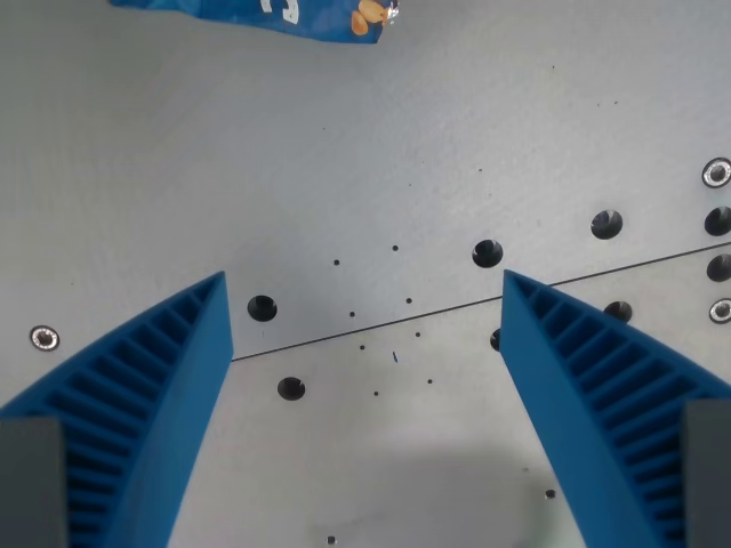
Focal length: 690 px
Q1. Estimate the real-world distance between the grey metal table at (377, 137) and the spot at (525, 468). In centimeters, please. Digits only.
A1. 25

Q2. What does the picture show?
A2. A view past two blue gripper fingers onto a grey metal surface, with part of a blue package at the top.

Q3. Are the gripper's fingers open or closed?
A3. The gripper's fingers are open, with a wide gap between them.

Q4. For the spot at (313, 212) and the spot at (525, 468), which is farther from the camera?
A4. spot at (525, 468)

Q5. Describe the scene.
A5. Two blue, ribbed gripper fingers reach in from the lower left and right over a grey metal surface with holes and a seam running across it. Part of a shiny blue package with pictures of nuts on it shows at the top edge. Nothing is held between the fingers.

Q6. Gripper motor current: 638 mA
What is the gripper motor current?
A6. 638 mA

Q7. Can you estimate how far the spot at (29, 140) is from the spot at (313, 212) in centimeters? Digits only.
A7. 16

